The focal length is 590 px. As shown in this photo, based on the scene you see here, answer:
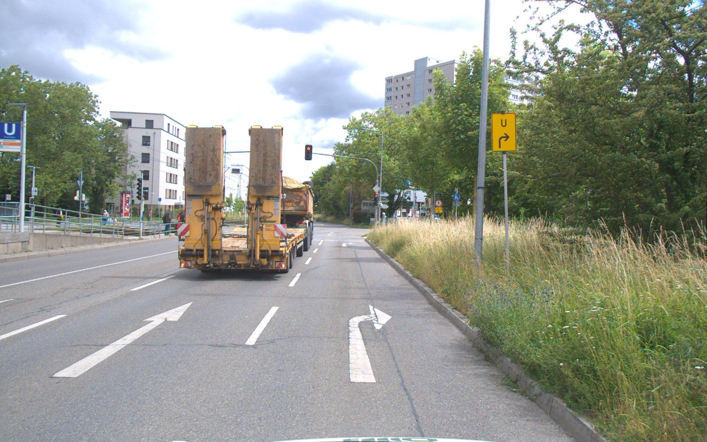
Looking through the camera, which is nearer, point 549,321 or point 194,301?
point 549,321

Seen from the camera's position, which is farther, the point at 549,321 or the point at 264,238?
the point at 264,238

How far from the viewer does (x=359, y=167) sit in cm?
7868

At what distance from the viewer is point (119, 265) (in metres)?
17.5

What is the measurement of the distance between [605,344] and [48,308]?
8602mm

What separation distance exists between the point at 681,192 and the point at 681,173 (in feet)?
1.09

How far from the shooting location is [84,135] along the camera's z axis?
73345mm

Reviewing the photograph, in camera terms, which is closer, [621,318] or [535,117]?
[621,318]

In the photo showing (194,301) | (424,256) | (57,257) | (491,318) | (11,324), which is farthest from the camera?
(57,257)

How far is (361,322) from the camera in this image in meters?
8.90

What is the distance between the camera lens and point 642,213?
1053 centimetres

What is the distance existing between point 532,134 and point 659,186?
2.61 metres

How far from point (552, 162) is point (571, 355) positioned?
920cm

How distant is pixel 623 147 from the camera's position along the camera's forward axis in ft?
37.1

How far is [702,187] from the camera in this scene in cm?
1022

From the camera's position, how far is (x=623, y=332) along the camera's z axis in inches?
182

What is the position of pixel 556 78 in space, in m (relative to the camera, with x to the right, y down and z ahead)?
(3.75, -2.52, 11.30)

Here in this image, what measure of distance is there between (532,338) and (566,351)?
23.7 inches

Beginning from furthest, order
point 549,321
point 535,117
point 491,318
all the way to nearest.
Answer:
point 535,117, point 491,318, point 549,321

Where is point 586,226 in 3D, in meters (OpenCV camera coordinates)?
(4.05, 0.16, 10.61)

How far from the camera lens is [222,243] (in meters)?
14.5

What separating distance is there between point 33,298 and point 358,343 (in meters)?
6.69

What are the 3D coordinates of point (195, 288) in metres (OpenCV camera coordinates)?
(-3.48, 1.43, 12.60)
